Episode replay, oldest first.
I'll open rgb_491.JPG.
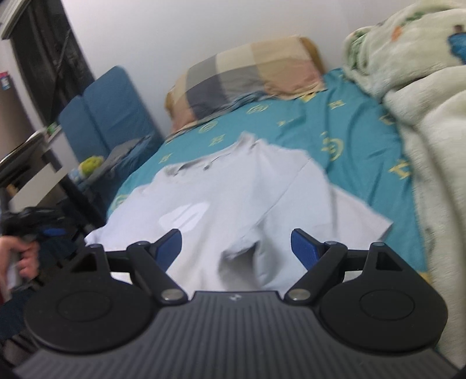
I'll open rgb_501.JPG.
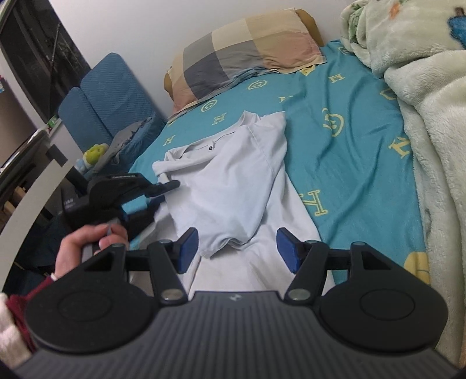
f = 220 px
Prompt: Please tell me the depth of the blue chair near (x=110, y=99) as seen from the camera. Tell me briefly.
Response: The depth is 111.7 centimeters.

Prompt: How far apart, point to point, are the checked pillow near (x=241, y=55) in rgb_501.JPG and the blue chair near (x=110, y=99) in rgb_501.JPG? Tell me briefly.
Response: Just about 87.1 centimeters.

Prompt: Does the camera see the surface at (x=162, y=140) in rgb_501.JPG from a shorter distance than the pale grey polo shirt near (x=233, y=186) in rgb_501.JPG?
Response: No.

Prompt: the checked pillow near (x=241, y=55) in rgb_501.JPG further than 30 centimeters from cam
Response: Yes.

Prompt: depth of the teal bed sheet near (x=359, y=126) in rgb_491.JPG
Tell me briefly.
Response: It's 40.1 centimeters away.

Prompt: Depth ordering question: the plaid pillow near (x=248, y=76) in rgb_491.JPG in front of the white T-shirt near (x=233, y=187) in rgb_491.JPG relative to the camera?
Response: No.

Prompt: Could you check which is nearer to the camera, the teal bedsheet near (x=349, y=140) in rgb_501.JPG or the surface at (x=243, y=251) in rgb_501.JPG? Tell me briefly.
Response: Looks like the surface at (x=243, y=251) in rgb_501.JPG.

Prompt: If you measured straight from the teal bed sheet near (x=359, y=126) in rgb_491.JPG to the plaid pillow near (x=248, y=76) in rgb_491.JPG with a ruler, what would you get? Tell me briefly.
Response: Estimated: 57.8 centimeters.

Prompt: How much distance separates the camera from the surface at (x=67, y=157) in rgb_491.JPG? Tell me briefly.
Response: Approximately 140.2 centimeters.

